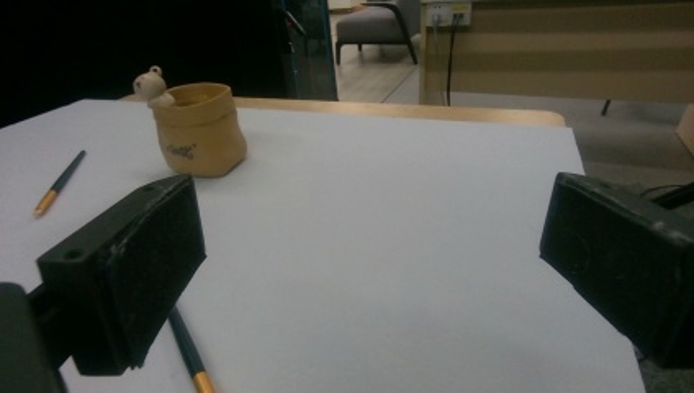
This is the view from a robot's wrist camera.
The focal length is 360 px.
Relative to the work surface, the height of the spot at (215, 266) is 0.0 cm.
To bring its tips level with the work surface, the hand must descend 10.2 cm.
